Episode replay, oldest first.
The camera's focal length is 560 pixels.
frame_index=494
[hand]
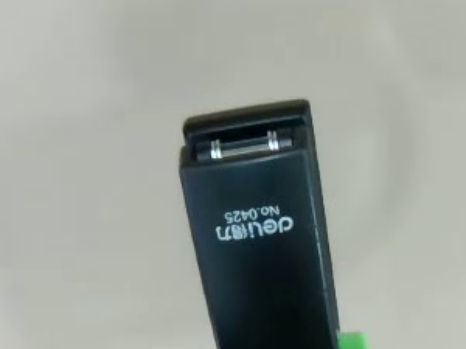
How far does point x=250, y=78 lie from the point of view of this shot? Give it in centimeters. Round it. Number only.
28
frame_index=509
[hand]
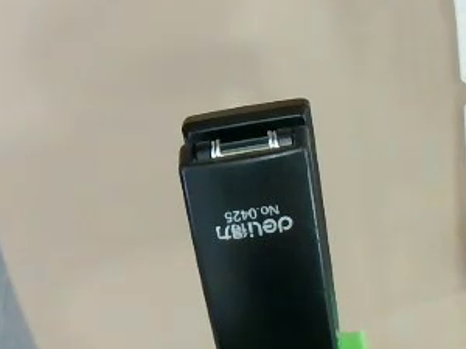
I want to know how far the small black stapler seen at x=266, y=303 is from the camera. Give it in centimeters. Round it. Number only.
12
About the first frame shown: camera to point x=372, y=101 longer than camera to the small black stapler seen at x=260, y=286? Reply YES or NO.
YES
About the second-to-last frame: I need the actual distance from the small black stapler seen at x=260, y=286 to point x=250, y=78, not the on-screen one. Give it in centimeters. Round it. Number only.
18
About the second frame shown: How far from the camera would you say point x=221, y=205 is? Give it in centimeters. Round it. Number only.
11
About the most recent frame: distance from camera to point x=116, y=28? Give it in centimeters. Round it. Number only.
44
